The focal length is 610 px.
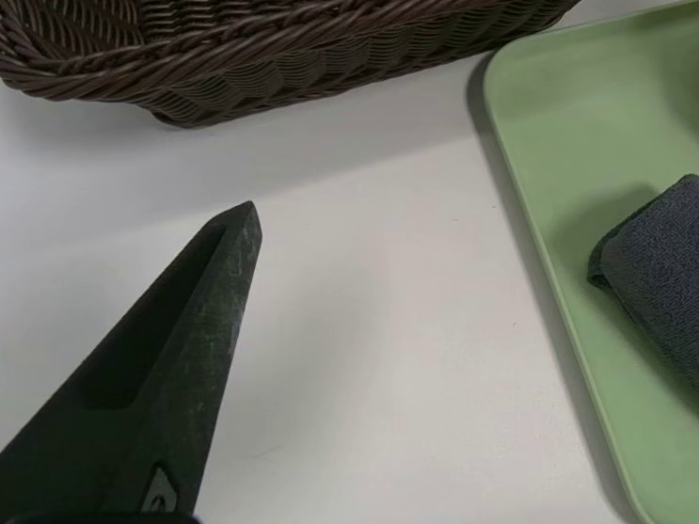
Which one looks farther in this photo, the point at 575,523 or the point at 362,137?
the point at 362,137

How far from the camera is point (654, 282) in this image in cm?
24.2

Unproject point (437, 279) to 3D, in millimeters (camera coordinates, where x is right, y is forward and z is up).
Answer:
(44, 299, -9)

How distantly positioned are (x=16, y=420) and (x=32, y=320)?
1.84 inches

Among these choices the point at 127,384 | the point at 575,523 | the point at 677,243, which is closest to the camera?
the point at 127,384

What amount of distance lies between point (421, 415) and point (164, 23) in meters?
0.252

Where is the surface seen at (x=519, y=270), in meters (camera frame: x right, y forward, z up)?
(0.085, 0.296, -0.004)

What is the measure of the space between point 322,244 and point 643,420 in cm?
17.6

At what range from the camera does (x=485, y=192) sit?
0.311m

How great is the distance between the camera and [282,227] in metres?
0.318

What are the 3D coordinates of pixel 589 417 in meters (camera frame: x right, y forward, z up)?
(0.111, 0.270, -0.072)

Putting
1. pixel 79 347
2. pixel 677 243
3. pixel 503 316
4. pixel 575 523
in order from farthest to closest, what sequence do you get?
1. pixel 79 347
2. pixel 503 316
3. pixel 575 523
4. pixel 677 243

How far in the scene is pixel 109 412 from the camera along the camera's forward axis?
79 mm

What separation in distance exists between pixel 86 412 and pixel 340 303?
0.737ft

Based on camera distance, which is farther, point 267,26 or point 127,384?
point 267,26

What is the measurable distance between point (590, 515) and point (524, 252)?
0.409 feet

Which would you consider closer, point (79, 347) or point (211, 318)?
point (211, 318)

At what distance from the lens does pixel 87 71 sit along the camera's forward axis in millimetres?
237

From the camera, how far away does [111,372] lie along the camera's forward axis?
0.085 m

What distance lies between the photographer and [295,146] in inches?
13.05

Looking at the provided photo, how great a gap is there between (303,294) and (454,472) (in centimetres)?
11.0

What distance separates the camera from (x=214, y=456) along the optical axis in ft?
0.943

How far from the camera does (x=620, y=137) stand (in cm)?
30.8
